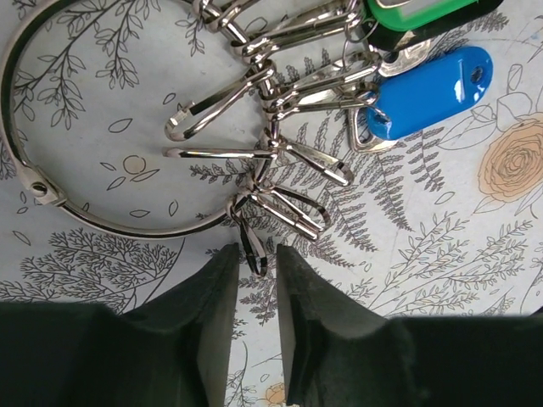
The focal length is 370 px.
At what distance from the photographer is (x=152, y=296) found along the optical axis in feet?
0.504

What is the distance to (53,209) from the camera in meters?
0.124

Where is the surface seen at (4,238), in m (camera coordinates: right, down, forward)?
(-0.095, 0.012, 0.125)

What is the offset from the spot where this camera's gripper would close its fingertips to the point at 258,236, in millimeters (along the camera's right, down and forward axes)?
(1, -7, 1)

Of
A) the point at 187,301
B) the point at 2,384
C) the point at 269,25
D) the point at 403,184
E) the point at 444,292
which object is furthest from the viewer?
the point at 444,292

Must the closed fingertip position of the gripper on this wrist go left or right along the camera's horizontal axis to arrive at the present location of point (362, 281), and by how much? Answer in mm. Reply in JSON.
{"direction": "right", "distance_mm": 51}

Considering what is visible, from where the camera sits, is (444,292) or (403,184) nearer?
(403,184)

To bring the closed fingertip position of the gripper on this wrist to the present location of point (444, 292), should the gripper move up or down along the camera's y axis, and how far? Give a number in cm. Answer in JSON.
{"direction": "down", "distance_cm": 2.7}

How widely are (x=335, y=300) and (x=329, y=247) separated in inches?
2.87

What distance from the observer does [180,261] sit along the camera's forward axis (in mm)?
147

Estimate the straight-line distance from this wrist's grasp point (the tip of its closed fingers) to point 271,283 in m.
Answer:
0.024

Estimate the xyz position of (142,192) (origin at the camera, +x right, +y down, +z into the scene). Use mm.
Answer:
(-46, -4, 129)

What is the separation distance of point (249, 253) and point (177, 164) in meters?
0.047

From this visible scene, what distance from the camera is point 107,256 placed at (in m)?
0.138

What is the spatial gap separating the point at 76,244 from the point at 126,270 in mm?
22

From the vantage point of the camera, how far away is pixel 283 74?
119 millimetres

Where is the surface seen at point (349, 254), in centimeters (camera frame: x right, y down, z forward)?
(3.6, 2.3, 16.7)

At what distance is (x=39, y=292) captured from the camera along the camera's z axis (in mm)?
140

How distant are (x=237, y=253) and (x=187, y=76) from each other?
0.069m

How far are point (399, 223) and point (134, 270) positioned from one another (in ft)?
0.377

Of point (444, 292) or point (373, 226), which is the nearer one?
point (373, 226)

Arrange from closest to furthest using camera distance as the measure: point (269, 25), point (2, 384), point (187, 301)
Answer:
point (2, 384)
point (187, 301)
point (269, 25)

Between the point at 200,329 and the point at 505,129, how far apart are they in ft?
0.483

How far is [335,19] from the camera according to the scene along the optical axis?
0.364 feet

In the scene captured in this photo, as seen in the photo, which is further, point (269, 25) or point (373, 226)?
point (373, 226)

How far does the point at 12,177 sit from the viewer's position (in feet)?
0.379

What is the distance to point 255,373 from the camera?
7.73 inches
